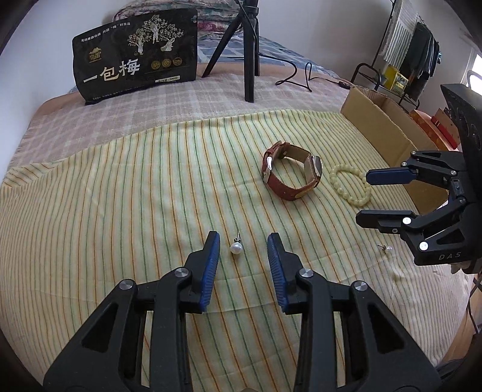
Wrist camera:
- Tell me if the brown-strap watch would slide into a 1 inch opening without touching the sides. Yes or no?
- No
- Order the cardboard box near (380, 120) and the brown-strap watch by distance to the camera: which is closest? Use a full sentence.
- Of the cardboard box near (380, 120) and the brown-strap watch, the one in front from the camera's view is the brown-strap watch.
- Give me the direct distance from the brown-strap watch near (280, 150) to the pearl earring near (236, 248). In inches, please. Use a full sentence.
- A string stretched from the brown-strap watch near (280, 150) to the pearl earring near (236, 248) would measure 4.3 inches.
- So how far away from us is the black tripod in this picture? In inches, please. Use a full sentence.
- In camera coordinates, the black tripod has a depth of 10.0 inches.
